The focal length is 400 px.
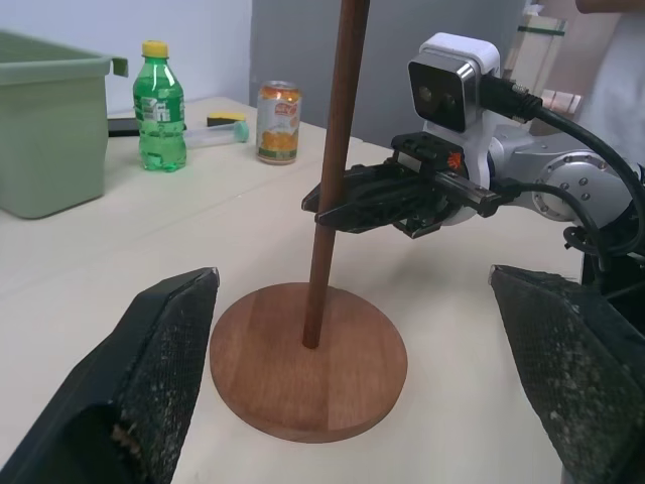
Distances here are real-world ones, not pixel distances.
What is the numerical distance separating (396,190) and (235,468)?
0.585 feet

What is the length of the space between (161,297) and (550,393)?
77mm

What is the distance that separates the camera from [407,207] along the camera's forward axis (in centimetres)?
24.1

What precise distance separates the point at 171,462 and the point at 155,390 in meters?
0.016

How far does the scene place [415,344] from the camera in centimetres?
30.6

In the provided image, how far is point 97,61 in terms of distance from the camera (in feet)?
1.222

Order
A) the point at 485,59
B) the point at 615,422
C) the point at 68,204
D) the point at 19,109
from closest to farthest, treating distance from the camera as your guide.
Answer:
1. the point at 615,422
2. the point at 485,59
3. the point at 19,109
4. the point at 68,204

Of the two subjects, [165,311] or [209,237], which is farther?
[209,237]

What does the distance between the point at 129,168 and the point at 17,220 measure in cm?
15.4

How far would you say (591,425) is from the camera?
6.6 cm

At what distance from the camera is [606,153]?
0.204m

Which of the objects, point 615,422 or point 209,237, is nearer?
point 615,422

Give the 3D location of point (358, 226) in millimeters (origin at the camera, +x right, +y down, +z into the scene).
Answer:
(20, -11, 228)

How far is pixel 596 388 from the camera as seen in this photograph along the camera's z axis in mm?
65

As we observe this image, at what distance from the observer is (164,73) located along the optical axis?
0.477 meters

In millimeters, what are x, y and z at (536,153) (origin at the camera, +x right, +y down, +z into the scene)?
(146, -63, 271)

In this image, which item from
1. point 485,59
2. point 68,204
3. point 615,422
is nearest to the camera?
point 615,422

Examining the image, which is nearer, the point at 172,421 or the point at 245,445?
the point at 172,421

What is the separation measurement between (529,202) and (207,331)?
0.897 ft

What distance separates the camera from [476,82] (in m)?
0.209

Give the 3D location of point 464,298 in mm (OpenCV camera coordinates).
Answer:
(128, 48, 361)

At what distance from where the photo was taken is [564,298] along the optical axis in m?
0.074

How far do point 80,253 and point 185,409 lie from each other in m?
0.344
